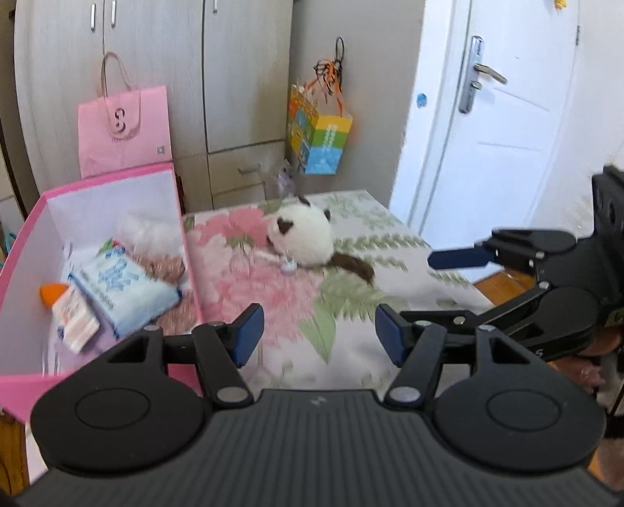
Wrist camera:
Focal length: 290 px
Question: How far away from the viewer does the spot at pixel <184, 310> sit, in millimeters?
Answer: 272 mm.

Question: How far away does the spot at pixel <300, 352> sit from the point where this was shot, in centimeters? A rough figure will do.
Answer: 28 cm.

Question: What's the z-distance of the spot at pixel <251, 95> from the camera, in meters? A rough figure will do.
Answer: 0.99 m.

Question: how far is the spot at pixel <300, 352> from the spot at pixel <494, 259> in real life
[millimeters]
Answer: 197 mm.

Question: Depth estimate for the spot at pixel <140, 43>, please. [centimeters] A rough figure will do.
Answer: 64 cm.

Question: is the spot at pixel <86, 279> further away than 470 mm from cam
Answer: No.

